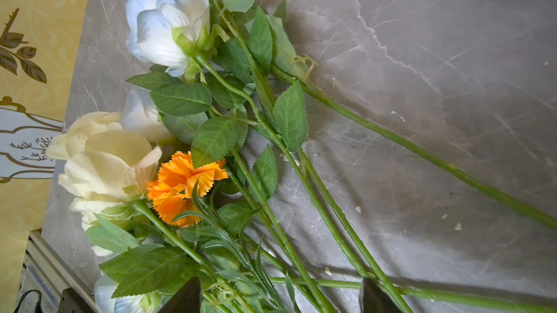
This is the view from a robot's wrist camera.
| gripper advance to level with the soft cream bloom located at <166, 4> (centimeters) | 14.2 |
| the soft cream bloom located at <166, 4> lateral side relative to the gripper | left |
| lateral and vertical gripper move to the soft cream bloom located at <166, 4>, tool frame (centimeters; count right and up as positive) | [-9.0, 12.2] |
